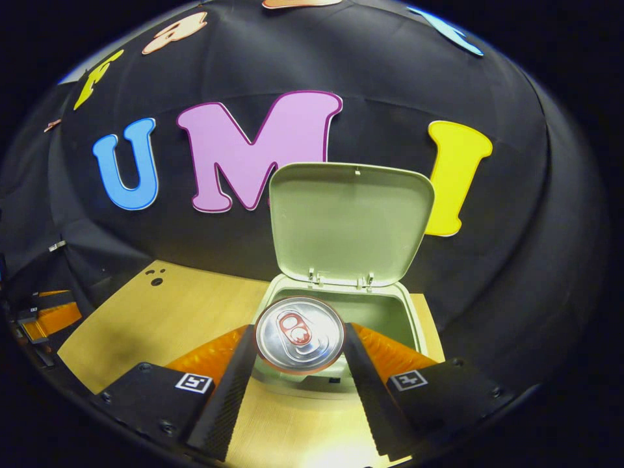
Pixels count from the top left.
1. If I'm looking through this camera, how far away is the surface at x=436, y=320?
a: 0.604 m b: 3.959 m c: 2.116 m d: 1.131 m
a: 0.604 m
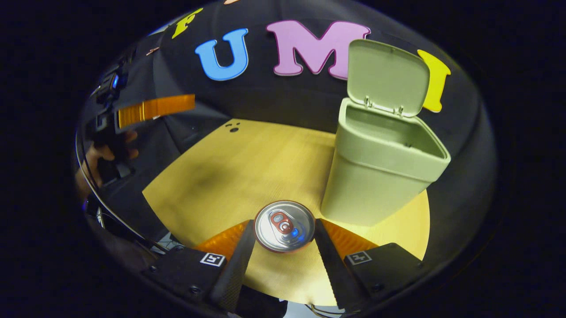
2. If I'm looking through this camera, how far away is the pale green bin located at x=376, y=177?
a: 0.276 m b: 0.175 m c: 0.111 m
b: 0.175 m
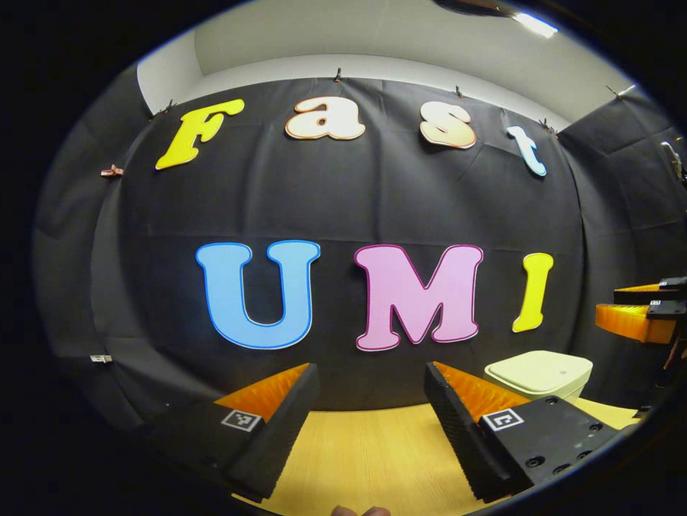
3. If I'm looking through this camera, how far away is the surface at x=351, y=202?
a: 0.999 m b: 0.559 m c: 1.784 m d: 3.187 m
b: 0.559 m
